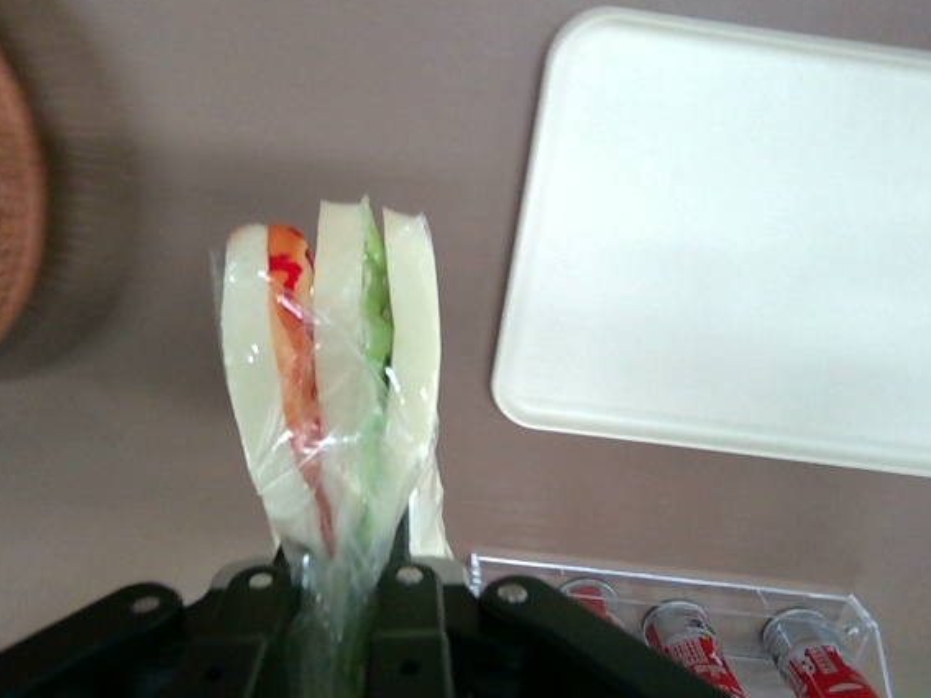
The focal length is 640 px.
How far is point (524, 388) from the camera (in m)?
0.44
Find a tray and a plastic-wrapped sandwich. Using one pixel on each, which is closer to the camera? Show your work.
Tray: pixel (733, 237), depth ≈ 40.3 cm
Plastic-wrapped sandwich: pixel (334, 386), depth ≈ 12.6 cm
Comparison: 12.6 < 40.3
Answer: plastic-wrapped sandwich
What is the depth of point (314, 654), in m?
0.12
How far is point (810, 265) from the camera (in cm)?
40.8
